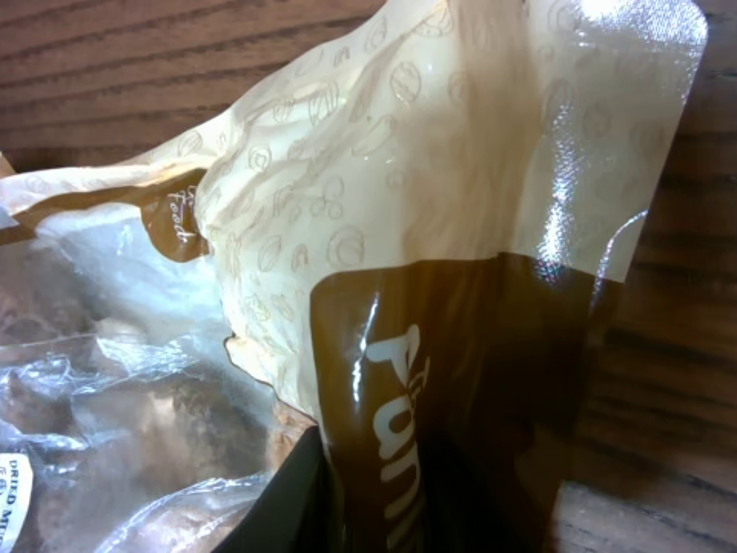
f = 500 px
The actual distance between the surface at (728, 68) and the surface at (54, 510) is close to 16 cm.
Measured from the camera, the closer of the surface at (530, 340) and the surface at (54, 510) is the surface at (530, 340).
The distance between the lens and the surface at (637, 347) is 8 cm.
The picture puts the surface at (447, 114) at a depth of 7 cm.
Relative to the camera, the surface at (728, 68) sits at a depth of 7 cm.
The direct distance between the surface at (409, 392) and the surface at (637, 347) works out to 4 cm.
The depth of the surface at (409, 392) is 7 cm.
